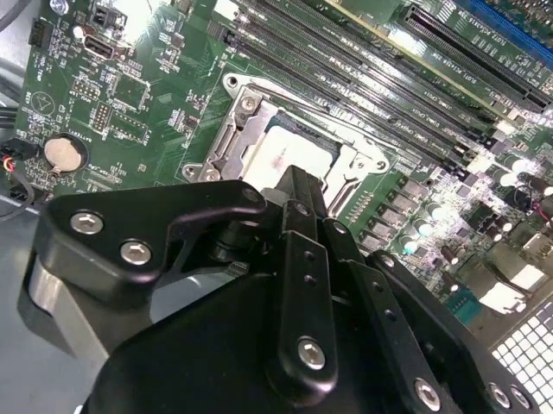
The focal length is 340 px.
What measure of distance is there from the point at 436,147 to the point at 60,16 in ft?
0.680

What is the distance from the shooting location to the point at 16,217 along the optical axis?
0.637 feet

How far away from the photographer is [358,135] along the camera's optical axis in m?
0.190

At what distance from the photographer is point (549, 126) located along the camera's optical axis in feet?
0.618

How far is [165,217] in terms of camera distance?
0.086m

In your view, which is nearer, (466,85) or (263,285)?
(263,285)

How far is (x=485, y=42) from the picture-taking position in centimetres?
17.1

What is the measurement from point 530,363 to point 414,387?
0.178 m

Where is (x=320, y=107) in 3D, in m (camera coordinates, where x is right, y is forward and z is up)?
(0.024, 0.183, 0.052)

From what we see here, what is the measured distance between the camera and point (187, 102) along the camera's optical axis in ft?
0.603

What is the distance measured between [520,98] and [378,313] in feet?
0.512

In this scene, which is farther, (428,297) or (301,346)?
(428,297)

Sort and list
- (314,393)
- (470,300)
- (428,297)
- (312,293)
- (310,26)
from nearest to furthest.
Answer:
(314,393) → (312,293) → (428,297) → (310,26) → (470,300)

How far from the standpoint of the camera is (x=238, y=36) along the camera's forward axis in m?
0.165

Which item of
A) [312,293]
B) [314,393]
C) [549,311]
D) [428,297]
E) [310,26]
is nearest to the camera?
[314,393]

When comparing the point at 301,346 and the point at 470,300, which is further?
the point at 470,300

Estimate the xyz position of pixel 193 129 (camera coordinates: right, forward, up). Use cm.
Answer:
(-4.6, 19.0, 4.2)

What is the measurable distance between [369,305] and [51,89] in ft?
0.632

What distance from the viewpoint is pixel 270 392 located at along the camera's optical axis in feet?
0.203

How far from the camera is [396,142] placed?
0.630 ft

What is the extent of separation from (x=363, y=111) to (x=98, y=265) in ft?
0.513

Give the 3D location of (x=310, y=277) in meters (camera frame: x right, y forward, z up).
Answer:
(0.009, 0.087, -0.018)

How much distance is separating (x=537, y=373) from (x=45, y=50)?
0.312 m
